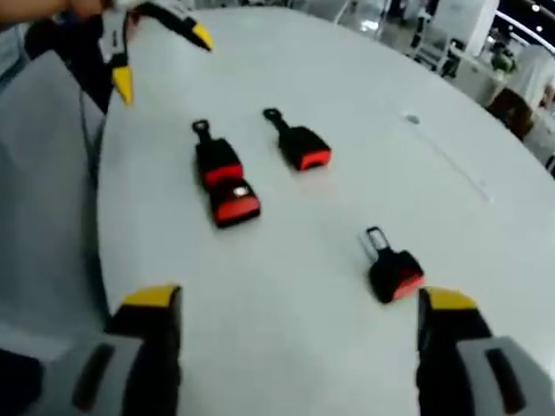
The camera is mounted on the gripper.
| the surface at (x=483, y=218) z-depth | 31.0 cm. |
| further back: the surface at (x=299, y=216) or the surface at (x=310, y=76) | The surface at (x=310, y=76). |
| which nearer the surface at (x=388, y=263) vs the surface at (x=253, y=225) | The surface at (x=388, y=263). |
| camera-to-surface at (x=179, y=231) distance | 25.1 cm. |
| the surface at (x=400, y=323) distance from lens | 21.0 cm. |
